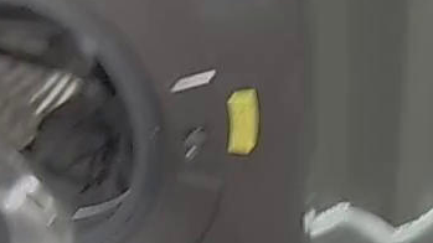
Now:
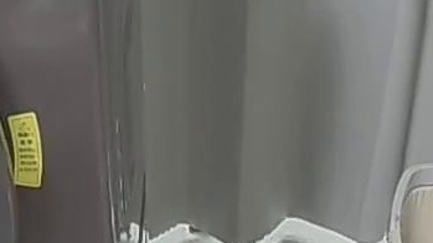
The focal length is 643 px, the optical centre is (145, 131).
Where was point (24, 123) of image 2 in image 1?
[243, 99]
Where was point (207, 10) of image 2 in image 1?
[370, 5]
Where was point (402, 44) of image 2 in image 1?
out of view
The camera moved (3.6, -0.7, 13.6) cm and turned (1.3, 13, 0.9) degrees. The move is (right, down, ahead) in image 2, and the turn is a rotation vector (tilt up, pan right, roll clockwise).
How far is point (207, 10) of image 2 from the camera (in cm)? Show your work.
Match in image 1: (370, 5)
Lens distortion: too large to triangulate
Estimated depth ≈ 97.8 cm
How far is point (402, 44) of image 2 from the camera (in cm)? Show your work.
Match in image 1: out of view, so can't triangulate
Estimated depth ≈ 98.3 cm
